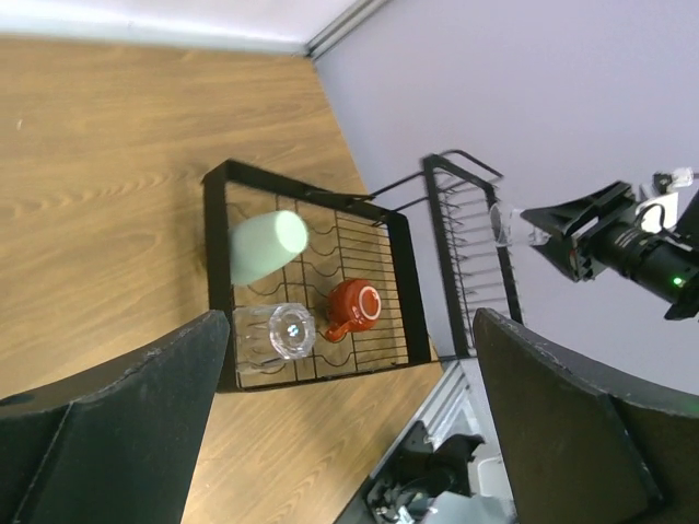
Pixel [685, 300] and pixel [510, 116]: how much farther off is the second one (cm)? Answer in JSON. -> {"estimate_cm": 31.8}
I want to know how far pixel [510, 116] is from pixel [582, 303]. [cm] Answer in JSON. -> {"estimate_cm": 35.9}
is pixel [547, 473] further away than 20 centimeters from cam
Answer in JSON. -> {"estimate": false}
